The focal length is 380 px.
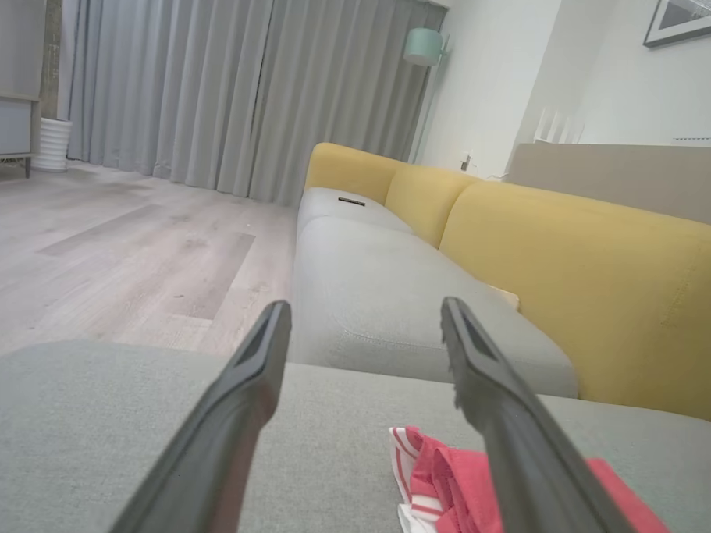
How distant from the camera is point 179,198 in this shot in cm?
292.3

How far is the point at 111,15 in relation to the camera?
3134mm

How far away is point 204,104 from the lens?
3401 mm

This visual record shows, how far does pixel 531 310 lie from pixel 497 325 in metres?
0.268

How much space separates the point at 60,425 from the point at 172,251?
5.341 feet

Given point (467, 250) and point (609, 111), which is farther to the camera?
point (609, 111)

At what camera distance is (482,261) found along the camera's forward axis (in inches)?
53.63

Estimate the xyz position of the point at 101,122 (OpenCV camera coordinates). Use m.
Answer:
(-2.226, -1.259, 3.348)

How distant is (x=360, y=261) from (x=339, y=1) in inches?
127.55

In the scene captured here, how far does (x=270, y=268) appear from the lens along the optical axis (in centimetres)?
188.2

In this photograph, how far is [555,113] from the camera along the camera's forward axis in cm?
178.9

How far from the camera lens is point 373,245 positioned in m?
1.226

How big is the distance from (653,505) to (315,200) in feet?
6.361

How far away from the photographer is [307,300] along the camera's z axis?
2.940 ft

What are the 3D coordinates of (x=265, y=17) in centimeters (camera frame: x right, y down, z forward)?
(-76.4, -212.6, 328.0)

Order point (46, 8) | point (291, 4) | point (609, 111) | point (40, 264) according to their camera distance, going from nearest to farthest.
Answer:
point (40, 264) → point (609, 111) → point (46, 8) → point (291, 4)

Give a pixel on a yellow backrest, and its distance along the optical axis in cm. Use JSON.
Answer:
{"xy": [605, 277], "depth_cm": 82.1}

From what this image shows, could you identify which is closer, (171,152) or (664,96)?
(664,96)
